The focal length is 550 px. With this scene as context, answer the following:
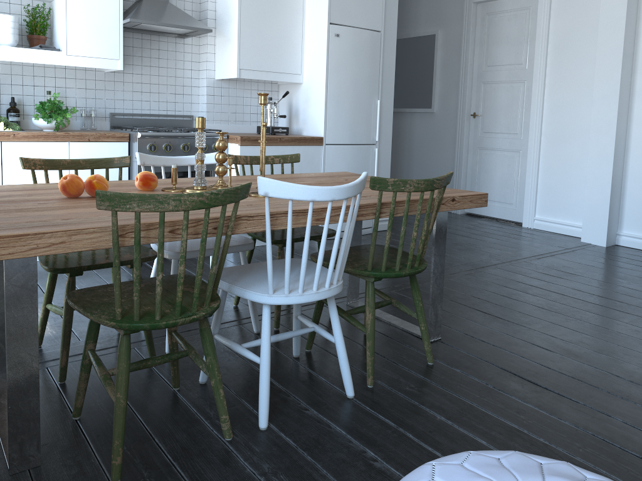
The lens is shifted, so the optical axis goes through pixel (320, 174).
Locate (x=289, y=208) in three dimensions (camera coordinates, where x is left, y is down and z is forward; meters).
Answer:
(0.10, 0.11, 1.75)

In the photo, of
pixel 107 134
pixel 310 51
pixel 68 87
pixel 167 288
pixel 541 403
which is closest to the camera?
pixel 167 288

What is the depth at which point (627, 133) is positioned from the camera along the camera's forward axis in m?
4.82

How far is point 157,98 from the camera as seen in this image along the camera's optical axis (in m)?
4.57

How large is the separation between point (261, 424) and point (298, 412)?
6.7 inches

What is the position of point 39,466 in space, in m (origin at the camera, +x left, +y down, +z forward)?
(0.81, 0.84, 1.59)

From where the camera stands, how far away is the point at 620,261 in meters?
4.31

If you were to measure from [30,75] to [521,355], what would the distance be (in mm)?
3697

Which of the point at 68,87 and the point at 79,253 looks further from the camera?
the point at 68,87

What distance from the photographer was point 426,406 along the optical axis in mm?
2004

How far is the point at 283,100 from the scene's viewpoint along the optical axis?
5.06m

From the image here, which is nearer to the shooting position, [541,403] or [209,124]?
[541,403]

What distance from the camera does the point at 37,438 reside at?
1587mm

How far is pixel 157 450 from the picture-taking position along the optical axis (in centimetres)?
169

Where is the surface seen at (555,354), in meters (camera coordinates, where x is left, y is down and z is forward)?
(-1.06, 0.82, 2.51)

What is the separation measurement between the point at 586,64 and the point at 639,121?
2.34ft

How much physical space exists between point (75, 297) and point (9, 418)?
364 millimetres

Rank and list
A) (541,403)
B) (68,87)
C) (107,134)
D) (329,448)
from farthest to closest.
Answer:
(68,87)
(107,134)
(541,403)
(329,448)

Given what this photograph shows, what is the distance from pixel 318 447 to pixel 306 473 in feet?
0.45

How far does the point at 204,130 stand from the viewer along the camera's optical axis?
4214 millimetres

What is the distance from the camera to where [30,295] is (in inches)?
60.5

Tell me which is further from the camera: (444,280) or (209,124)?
(209,124)

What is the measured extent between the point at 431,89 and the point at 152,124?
3418mm
